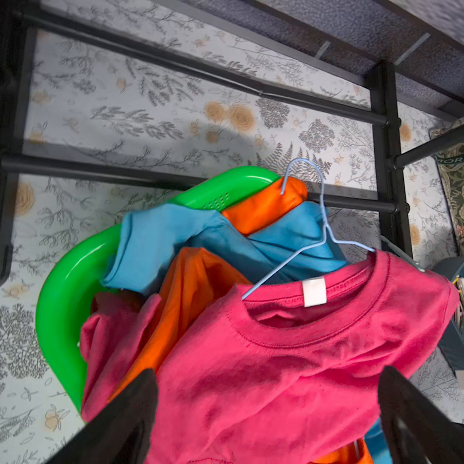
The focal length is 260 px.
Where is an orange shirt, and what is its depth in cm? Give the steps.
Location: (261, 208)
Edges: (233, 225), (305, 184)
Apparent span = √((305 − 233)² + (225 − 184)²) = 83 px
Physical span ≈ 10.0 cm
Depth = focal length × physical span ÷ apparent span = 260 × 10.0 ÷ 83 = 31.3 cm
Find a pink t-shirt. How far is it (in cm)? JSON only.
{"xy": [269, 372], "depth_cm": 23.5}
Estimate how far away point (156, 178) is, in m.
0.310
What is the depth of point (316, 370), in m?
0.248
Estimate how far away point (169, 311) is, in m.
0.227
